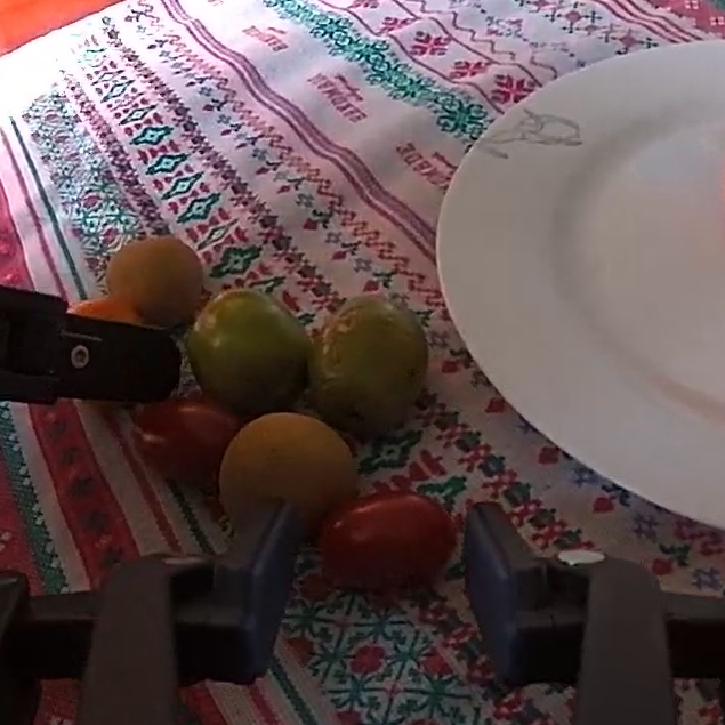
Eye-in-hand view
Prompt: What gripper opening do I need for the green fruit @ (x=249, y=348) (millimeters)?
Response: 30 mm.

Prompt: Need depth of the green fruit @ (x=249, y=348) from the camera. Answer in millimeters.
Response: 195 mm.

Prompt: How far away from the viewer does the white plate @ (x=649, y=332) sit (millimeters)?
Response: 195 mm.

